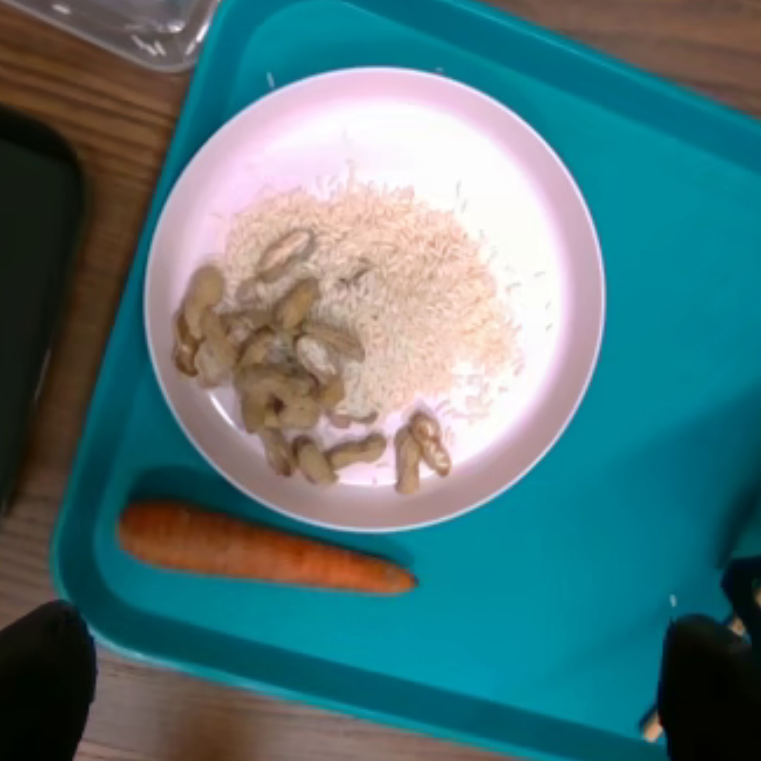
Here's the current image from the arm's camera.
For the arm to point straight at the white plate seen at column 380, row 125, its up/down shift in the gripper's own frame is 1.1in up.
Looking through the camera, the white plate is about 12.1in away.
The axial distance from the jaws to the carrot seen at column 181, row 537 is 6.9in.
The left-right offset of the carrot with respect to the end effector is 3.1in left.
